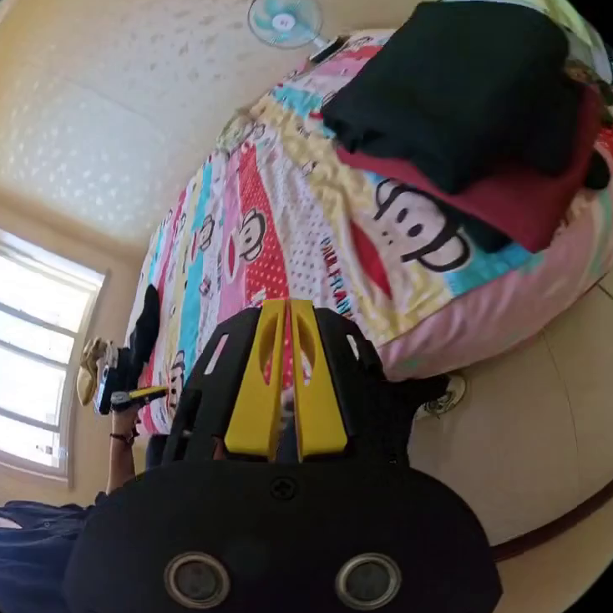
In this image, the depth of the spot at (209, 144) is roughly 1151 mm.
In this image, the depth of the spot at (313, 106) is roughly 580 mm.
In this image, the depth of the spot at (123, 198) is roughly 1246 mm.
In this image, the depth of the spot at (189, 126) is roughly 1023 mm.
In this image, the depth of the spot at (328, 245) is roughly 358 mm.
